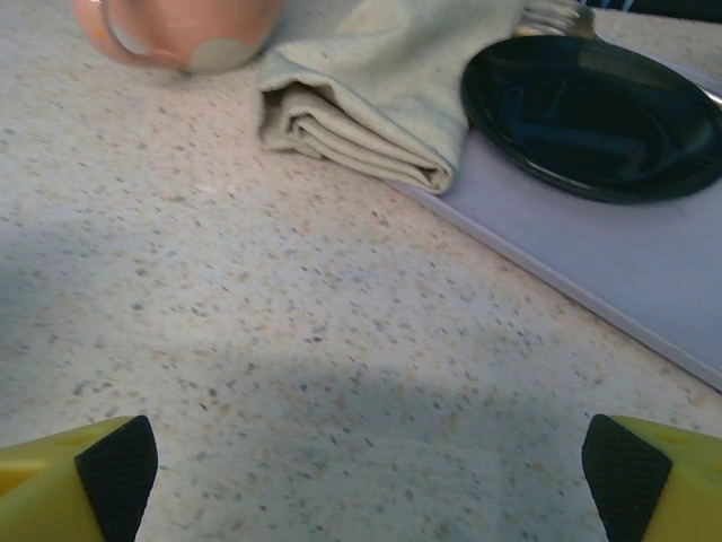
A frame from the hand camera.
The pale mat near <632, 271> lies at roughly 20.0 centimeters from the camera.
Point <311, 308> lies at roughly 18.4 centimeters from the camera.
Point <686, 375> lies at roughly 17.7 centimeters from the camera.
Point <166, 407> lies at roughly 15.7 centimeters from the camera.
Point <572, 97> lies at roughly 25.9 centimeters from the camera.
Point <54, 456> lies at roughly 7.2 centimeters from the camera.
